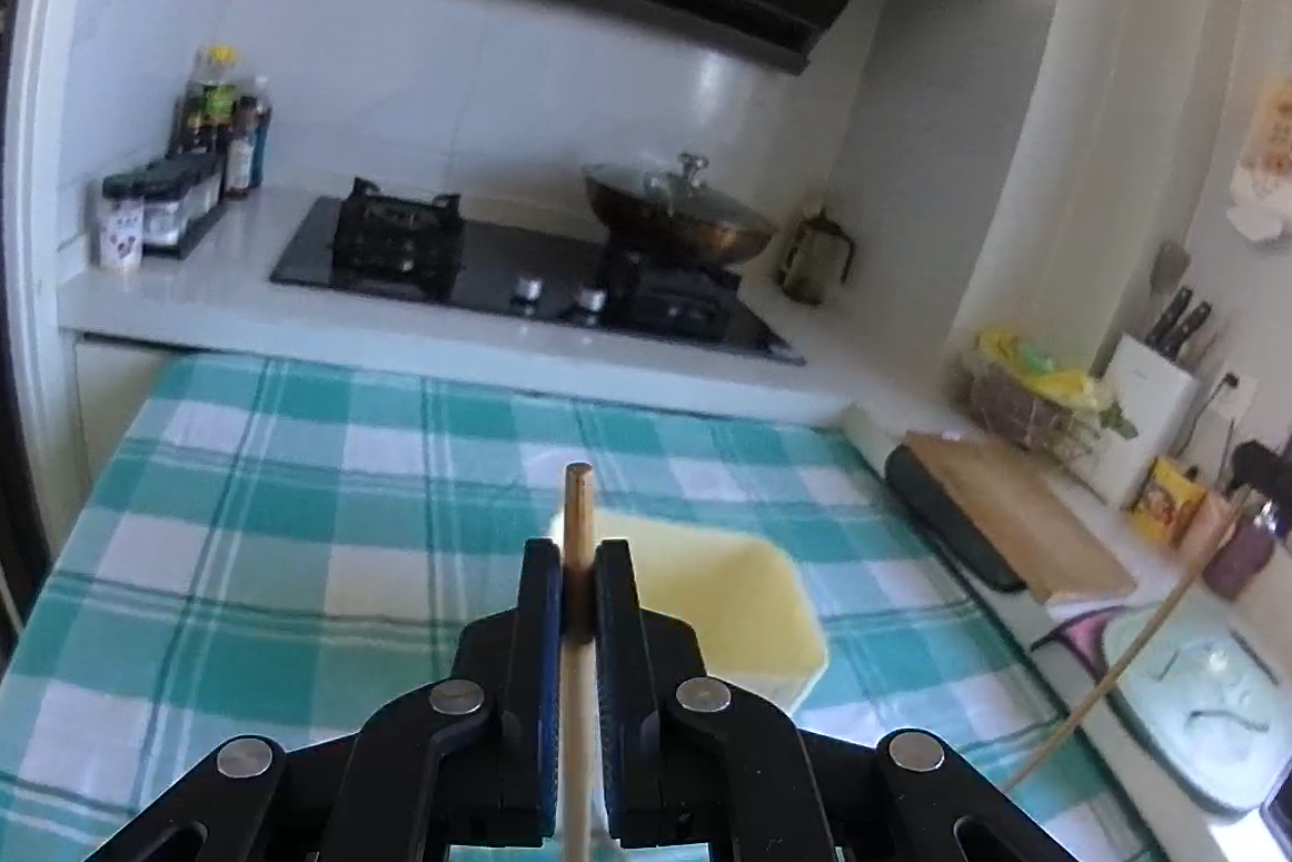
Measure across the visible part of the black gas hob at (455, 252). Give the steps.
Physical size ≈ 68.3 cm
Endpoints: (299, 228), (737, 297)
Size in the image = √((737 - 299)² + (297 - 228)²) = 443 px
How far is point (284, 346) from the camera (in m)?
0.710
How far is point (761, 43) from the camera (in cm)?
111.4
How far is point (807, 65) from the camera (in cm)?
115.0
